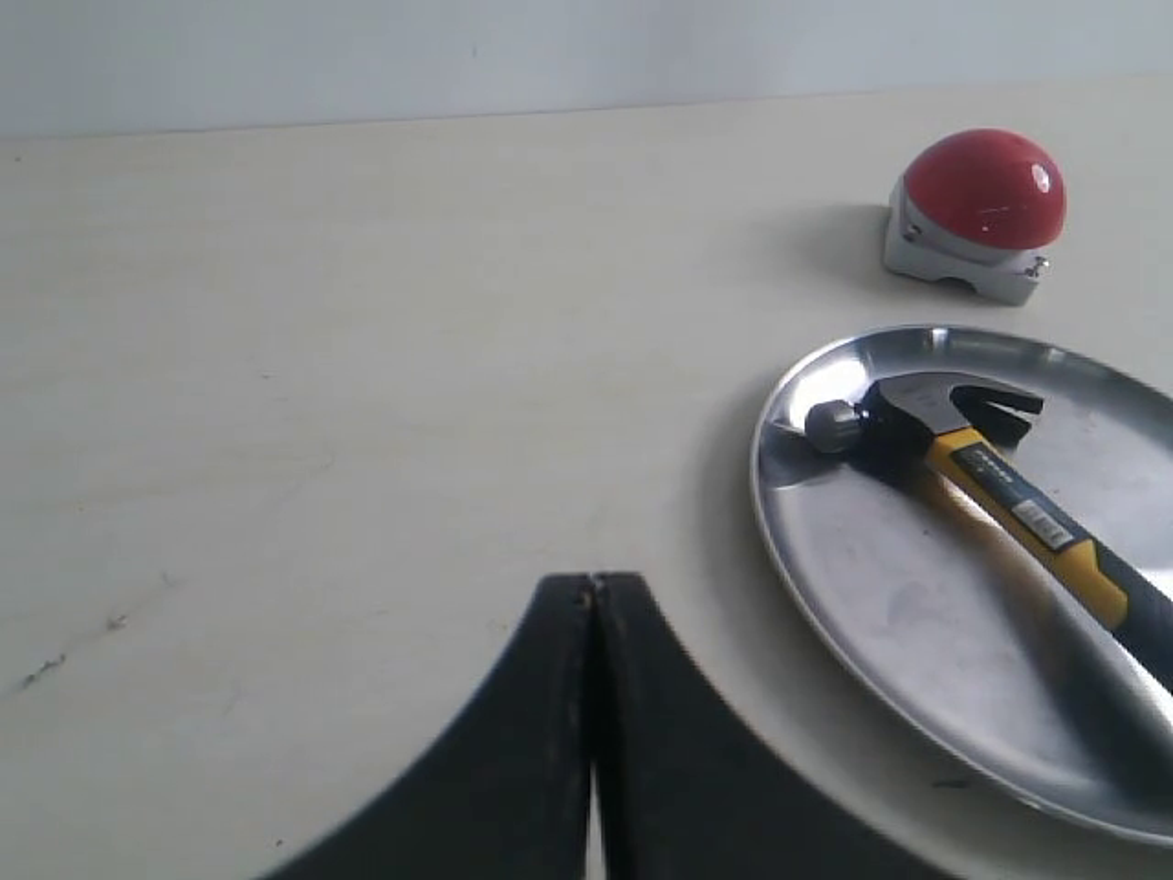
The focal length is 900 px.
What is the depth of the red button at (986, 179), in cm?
53.2
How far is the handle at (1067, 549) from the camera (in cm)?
34.6
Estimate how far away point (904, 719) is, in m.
0.305
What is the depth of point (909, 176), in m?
0.538
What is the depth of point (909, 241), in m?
0.534
